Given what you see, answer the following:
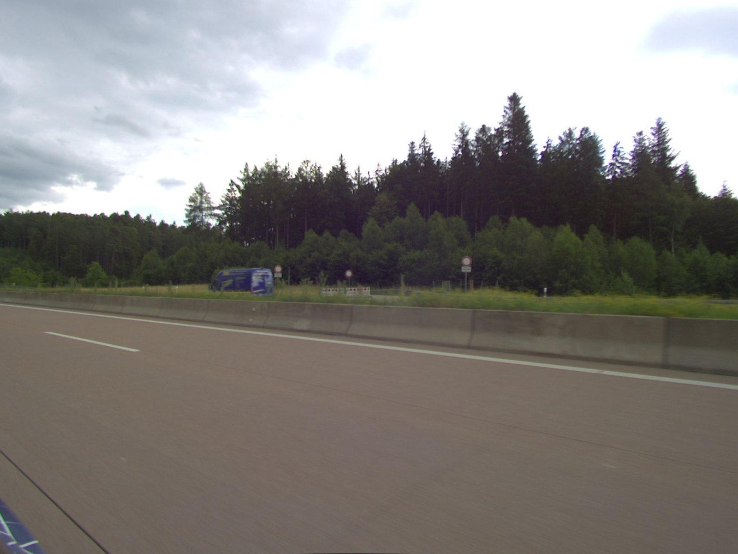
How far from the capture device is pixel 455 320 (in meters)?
10.2

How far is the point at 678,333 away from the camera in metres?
7.66

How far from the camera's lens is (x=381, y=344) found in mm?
10746

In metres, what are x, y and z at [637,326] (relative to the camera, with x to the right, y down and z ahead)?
(4.61, 0.82, 8.03)

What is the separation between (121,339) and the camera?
470 inches

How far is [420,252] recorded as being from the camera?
240 feet

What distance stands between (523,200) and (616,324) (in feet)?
232

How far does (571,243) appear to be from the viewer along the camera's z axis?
5413 centimetres

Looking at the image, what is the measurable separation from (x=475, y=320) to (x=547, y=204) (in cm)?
7598

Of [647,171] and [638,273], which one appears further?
[647,171]

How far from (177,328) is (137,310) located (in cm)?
660

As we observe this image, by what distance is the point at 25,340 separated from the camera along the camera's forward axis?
11900mm

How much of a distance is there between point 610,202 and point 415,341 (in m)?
76.2

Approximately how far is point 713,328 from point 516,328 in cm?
312

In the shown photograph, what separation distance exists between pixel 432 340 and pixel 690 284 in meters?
54.9

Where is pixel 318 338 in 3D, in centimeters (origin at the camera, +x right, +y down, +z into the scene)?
(-131, 154, 1194)

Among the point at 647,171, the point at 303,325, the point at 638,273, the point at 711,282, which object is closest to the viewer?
the point at 303,325

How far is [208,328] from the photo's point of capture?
14.7 meters

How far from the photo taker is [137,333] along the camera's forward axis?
44.4 ft

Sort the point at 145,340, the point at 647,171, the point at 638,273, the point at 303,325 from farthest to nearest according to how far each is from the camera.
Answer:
the point at 647,171 → the point at 638,273 → the point at 303,325 → the point at 145,340

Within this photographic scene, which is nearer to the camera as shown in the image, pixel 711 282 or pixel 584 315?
pixel 584 315

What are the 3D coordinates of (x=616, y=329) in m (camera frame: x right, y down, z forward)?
(4.35, 0.89, 8.22)

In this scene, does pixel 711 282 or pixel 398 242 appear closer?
pixel 711 282
